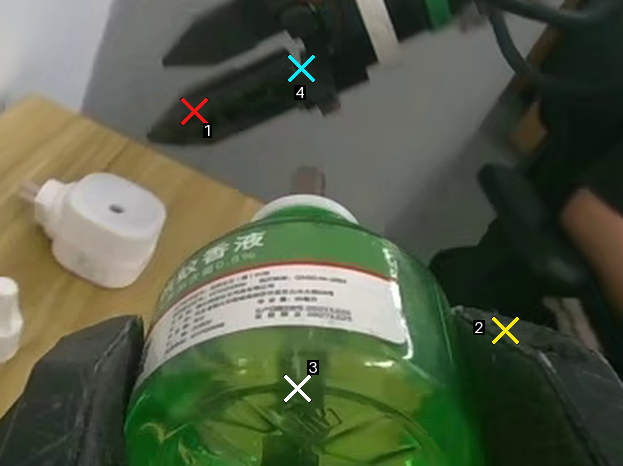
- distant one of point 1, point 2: point 1
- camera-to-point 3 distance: 8cm
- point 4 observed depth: 31cm
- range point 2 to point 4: 24cm
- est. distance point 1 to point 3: 26cm
